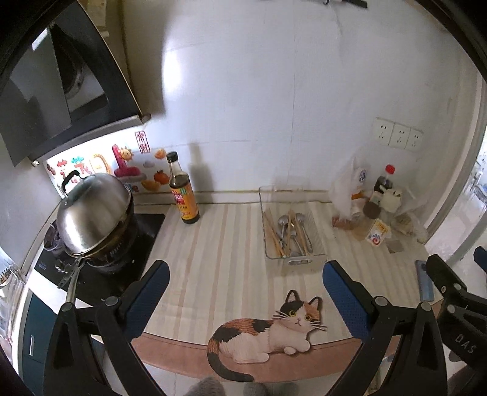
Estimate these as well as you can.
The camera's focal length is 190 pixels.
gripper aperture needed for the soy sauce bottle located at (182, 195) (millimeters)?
around 62 millimeters
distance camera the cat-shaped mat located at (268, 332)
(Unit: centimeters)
around 34.5 centimeters
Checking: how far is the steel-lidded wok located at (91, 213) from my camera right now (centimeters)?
around 35.1 centimeters
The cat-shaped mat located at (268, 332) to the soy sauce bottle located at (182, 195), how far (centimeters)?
around 41.7 centimeters
